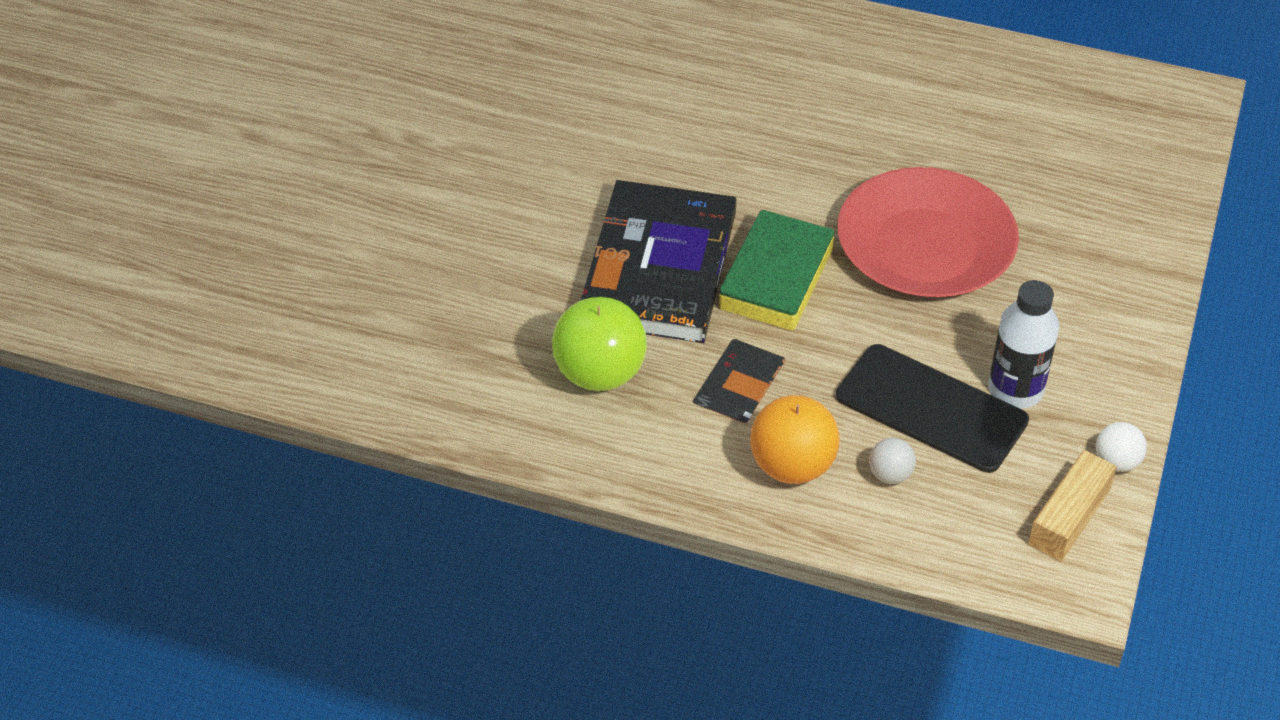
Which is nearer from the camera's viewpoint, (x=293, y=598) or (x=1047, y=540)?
(x=1047, y=540)

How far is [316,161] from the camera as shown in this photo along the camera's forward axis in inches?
82.14

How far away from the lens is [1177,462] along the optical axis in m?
2.647

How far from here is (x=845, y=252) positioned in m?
1.973

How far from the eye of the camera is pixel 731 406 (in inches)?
74.06

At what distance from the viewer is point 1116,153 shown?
6.874ft

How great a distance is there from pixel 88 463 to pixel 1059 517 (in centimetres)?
136.5

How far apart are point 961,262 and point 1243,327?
94.4 cm

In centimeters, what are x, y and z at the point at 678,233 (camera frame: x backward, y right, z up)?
(-199.3, 3.6, 11.9)

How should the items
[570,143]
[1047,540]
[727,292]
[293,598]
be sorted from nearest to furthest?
[1047,540] → [727,292] → [570,143] → [293,598]

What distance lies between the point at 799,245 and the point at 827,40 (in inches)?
12.87

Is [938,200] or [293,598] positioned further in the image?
[293,598]

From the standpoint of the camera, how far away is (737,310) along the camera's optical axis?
1.948 metres

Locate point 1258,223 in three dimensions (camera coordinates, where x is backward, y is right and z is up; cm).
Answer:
(-292.0, 85.5, 18.9)

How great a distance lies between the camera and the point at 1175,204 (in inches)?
80.66

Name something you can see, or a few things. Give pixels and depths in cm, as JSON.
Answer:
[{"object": "ball", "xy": [892, 460], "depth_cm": 179.7}, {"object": "sponge", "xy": [776, 269], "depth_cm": 195.5}]

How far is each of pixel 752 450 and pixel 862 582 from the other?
147 millimetres

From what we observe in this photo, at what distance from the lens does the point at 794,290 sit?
6.356ft
